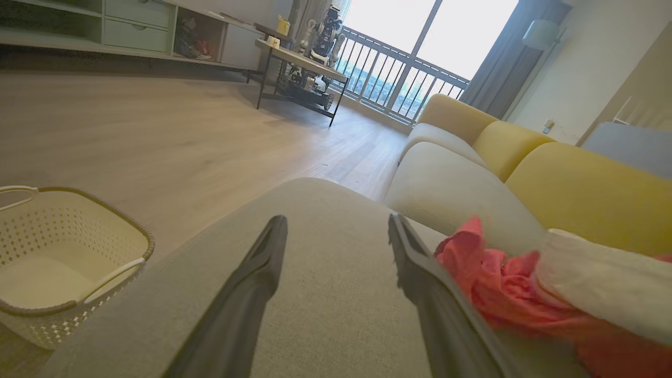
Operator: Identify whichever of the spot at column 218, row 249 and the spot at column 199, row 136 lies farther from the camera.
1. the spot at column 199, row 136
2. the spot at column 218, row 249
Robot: 1
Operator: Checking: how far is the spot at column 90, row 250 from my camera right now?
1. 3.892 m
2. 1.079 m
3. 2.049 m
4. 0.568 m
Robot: 4
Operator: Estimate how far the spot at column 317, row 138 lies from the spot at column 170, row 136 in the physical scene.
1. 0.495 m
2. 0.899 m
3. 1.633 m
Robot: 2
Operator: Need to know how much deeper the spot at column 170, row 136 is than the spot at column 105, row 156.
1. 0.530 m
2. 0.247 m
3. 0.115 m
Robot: 2
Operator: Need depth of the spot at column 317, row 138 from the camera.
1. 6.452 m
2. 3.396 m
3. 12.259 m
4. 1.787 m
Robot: 4
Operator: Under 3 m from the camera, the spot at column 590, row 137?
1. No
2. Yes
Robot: 2
